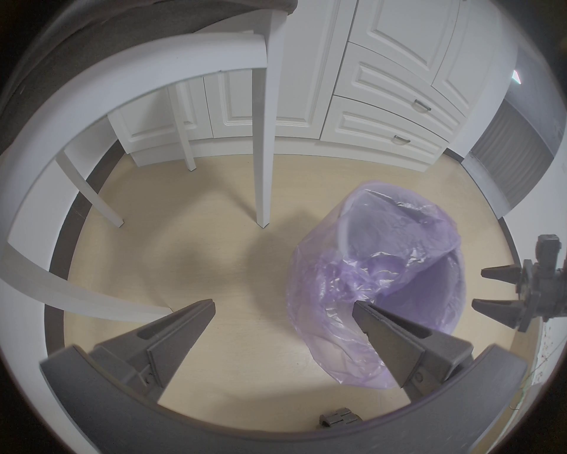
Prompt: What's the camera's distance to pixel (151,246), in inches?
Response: 13.8 in

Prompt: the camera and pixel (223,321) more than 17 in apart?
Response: nope

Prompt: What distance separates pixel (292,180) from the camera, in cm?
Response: 52.9 cm

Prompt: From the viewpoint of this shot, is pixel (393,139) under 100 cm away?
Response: yep

